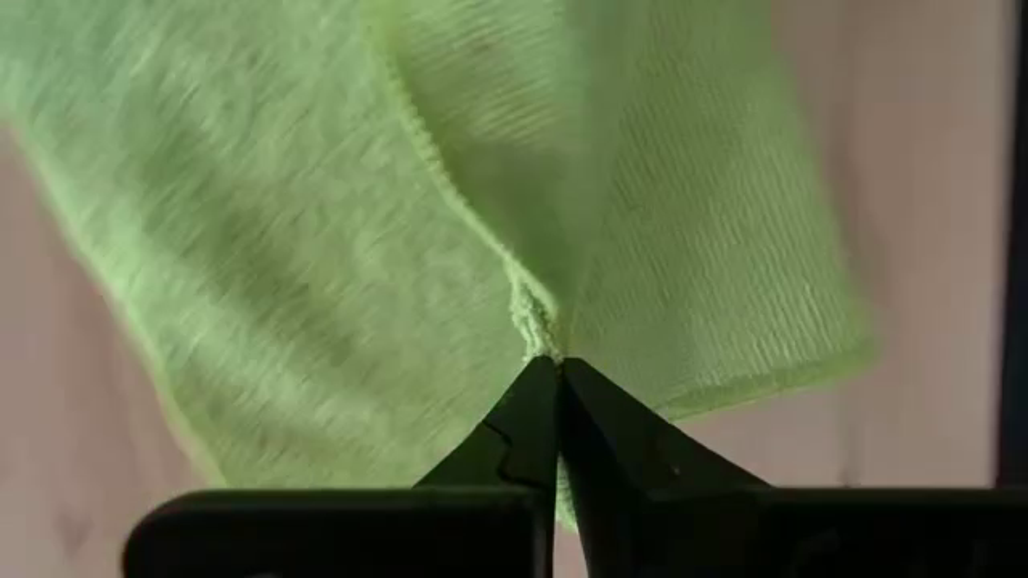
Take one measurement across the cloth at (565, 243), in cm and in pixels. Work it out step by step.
Physical span ≈ 20.6 cm
Edges: (71, 243), (837, 243)
Span in the image = 837 - 71 = 766 px
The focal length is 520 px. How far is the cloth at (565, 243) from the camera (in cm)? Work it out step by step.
Distance from the camera = focal length × physical span / span in the image = 520 × 20.6 / 766 = 14.0 cm
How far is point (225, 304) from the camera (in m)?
0.13
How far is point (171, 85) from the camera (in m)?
0.13
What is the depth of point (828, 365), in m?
0.15
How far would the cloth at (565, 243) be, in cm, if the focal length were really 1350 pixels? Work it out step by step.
Distance from the camera = focal length × physical span / span in the image = 1350 × 20.6 / 766 = 36.3 cm
